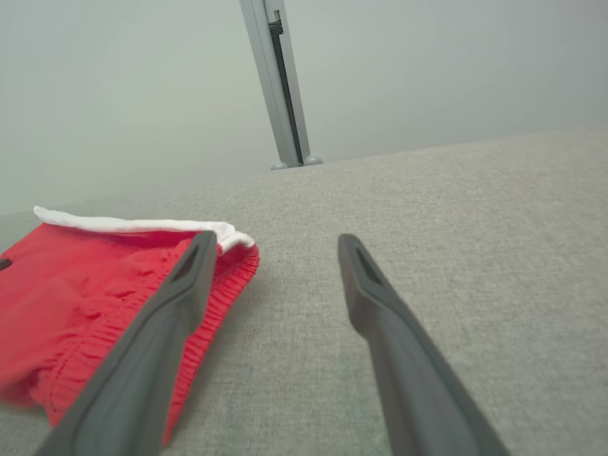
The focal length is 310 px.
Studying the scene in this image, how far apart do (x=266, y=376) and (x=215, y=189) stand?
8.79 inches

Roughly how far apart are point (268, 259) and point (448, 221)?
12.0cm

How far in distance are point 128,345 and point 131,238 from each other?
19.6cm

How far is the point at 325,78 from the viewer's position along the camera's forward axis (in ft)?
1.771

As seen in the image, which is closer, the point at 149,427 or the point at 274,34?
the point at 149,427

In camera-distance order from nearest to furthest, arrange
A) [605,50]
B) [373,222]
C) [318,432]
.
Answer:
[318,432]
[373,222]
[605,50]

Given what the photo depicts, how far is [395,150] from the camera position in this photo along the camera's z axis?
60.5 centimetres

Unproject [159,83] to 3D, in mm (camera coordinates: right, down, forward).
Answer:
(-275, -275, 561)

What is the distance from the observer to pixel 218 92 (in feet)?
1.845

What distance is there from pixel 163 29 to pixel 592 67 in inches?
27.58

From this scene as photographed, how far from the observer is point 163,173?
0.675 metres

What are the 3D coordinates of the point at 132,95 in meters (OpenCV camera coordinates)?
(-0.338, -0.262, 0.576)

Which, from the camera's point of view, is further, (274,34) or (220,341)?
(274,34)

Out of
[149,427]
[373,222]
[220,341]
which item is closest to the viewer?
[149,427]

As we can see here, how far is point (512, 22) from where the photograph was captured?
467mm

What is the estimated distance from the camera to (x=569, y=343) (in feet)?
0.435

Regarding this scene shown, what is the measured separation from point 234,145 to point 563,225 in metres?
0.551

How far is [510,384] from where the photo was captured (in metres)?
0.124

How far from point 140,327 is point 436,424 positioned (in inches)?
2.52

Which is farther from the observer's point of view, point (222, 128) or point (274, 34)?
point (222, 128)

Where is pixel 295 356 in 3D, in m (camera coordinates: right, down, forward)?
(-0.004, 0.061, 0.146)

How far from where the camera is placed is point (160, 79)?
1.823ft

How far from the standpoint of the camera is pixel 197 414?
132mm
